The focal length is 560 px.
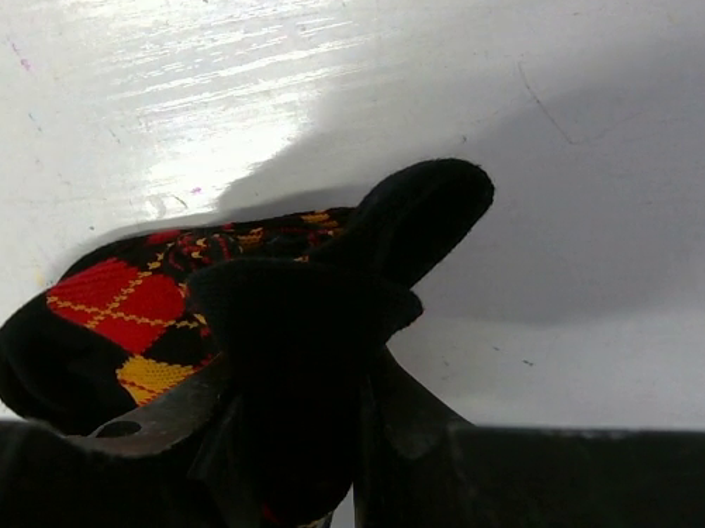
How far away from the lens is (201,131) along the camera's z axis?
14.2cm

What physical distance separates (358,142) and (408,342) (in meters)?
0.063

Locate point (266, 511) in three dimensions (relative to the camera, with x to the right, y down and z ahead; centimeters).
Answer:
(-2.0, 5.7, 12.6)

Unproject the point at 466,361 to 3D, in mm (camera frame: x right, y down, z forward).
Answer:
(33, 29, 164)

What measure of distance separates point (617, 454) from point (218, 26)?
12.5 centimetres

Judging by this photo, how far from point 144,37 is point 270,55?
0.107 ft

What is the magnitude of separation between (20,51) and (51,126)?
0.066 feet

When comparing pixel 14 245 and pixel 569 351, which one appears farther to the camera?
pixel 14 245

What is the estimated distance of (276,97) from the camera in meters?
0.134

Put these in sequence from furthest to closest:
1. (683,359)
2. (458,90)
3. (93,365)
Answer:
(93,365)
(683,359)
(458,90)

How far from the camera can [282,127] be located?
13.7cm

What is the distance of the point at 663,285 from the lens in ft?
0.457

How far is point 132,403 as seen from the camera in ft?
0.604

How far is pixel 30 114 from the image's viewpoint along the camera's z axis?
0.150 metres

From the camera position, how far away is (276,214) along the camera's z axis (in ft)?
0.495

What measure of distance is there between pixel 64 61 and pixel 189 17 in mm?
39

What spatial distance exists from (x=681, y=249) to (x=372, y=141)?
0.078 metres

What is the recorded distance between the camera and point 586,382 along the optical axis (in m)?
0.160

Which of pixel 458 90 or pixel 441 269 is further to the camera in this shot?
pixel 441 269

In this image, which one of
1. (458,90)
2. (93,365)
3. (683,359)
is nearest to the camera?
(458,90)

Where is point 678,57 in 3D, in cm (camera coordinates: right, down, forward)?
(6.6, -4.2, 11.3)

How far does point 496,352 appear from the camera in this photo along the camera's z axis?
0.161 metres

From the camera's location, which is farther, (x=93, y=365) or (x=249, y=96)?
(x=93, y=365)
